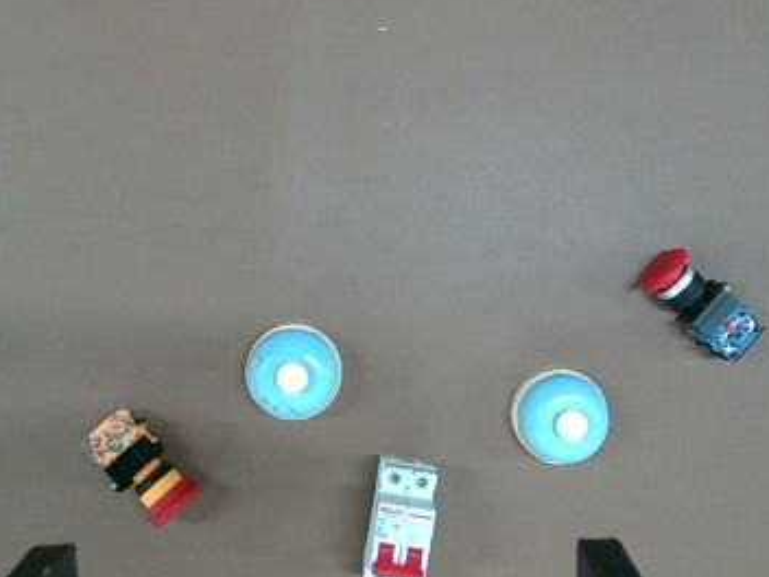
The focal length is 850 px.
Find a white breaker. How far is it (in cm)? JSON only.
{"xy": [405, 495], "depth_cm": 53.1}
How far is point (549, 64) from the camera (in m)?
0.581
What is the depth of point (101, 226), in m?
0.575
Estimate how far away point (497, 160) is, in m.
0.580
